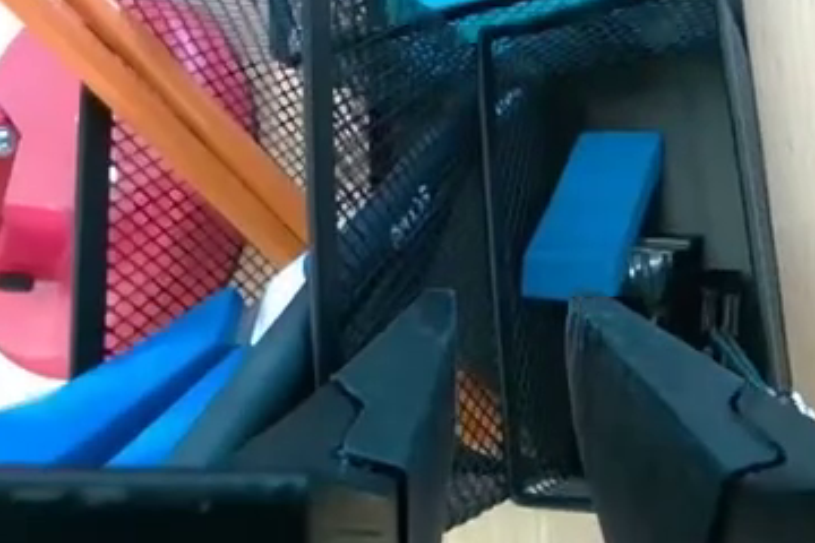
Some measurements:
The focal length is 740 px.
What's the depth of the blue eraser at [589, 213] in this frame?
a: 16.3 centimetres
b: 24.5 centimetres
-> a
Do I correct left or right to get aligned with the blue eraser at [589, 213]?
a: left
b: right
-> b
